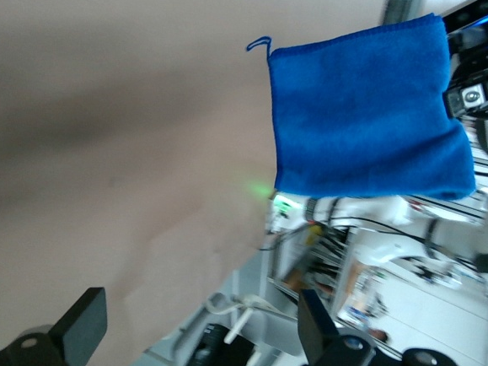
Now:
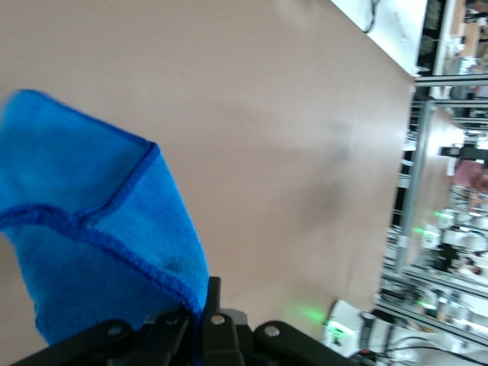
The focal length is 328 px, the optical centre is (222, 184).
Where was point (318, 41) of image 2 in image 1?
out of view
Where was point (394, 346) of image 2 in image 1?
[337, 215]
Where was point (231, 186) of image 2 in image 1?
[60, 42]
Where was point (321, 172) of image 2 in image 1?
[241, 21]
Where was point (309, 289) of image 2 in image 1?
[241, 166]
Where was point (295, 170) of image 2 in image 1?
[189, 18]
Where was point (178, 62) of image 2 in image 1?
out of view
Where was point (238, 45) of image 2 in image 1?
out of view
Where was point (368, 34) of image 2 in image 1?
out of view
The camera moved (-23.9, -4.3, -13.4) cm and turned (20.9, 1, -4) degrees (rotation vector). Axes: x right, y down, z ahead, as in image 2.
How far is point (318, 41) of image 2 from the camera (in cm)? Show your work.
In image 1: out of view, so can't triangulate
Estimated depth ≈ 79.4 cm
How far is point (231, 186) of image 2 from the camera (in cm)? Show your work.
In image 1: (60, 42)
Lens distortion: small
Corrected for the turn = (60, 42) rotated by (-20.9, -1, 4) degrees = (73, 159)
Disparity in x = 73 − 231 = -158 px
Pixels from centre = 73 − 222 = -149 px
Depth = (focal length × move right − pixels from centre × move ahead) / disparity = (328 × (-23.9) − (-149) × (-13.4)) / (-158) = (-7839.2 − 1996.6) / (-158) = -9835.8 / (-158) = 62.3 cm
